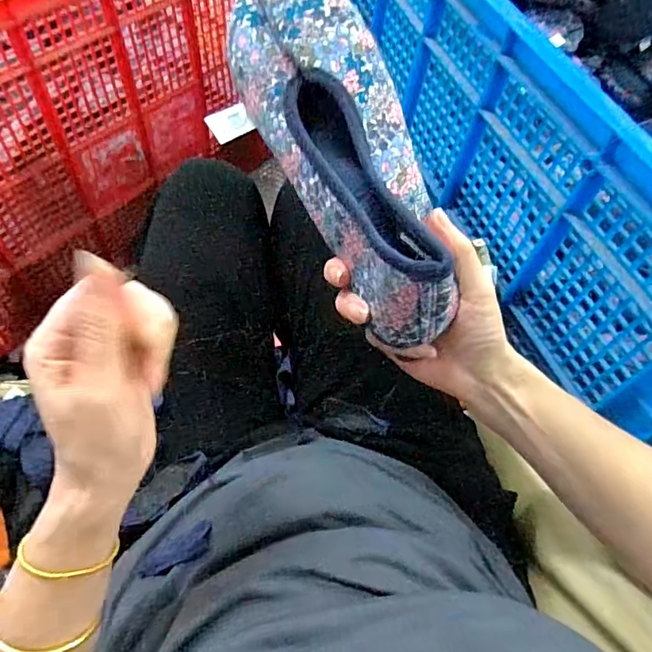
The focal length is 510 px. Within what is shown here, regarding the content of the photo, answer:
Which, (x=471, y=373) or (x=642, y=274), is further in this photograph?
(x=642, y=274)

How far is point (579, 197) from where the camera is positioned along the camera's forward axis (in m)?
0.471

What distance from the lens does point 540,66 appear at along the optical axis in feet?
1.544

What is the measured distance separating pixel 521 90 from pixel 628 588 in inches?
17.63

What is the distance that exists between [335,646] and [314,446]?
21.5cm

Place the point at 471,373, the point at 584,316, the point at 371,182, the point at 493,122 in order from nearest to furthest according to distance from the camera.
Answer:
1. the point at 371,182
2. the point at 471,373
3. the point at 584,316
4. the point at 493,122

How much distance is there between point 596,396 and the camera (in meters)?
0.518

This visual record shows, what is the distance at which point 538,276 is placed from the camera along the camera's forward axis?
55.1 cm

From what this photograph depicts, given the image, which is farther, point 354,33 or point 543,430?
point 543,430

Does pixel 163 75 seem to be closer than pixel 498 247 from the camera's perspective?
No

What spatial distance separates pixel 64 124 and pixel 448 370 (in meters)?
0.730

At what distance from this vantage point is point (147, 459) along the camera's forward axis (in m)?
0.282

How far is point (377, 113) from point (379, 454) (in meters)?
0.286

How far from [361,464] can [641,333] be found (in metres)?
0.270

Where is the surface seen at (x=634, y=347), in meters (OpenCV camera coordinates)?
(0.276, 0.019, 0.460)

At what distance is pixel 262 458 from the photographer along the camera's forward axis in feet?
1.407

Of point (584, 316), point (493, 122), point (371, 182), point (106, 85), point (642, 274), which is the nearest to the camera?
point (371, 182)

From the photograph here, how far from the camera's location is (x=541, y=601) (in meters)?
0.441

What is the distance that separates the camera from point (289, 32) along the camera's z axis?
1.025 ft

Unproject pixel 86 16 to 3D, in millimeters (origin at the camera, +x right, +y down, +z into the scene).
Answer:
(-336, -435, 711)

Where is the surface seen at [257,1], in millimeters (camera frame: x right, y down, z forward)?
(-44, -209, 327)

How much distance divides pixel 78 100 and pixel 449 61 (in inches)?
21.84

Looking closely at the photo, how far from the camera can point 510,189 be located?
1.845ft
